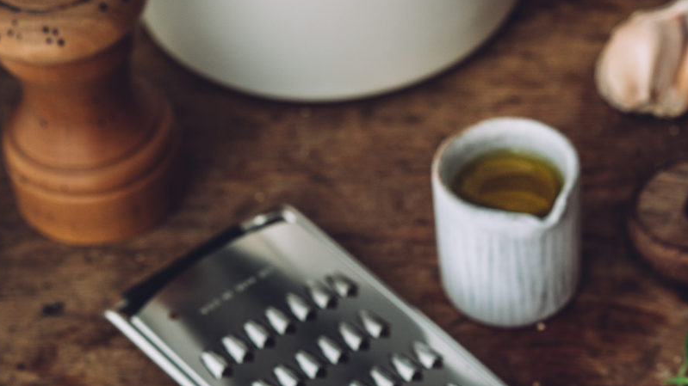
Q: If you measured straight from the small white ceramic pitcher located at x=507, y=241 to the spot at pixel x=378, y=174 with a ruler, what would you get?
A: 3.7 inches
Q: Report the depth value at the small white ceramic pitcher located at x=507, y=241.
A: 23.0 inches
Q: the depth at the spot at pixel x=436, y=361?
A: 22.8 inches
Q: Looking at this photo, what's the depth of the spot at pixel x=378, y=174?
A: 26.1 inches
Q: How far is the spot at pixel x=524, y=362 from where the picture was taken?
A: 24.1 inches
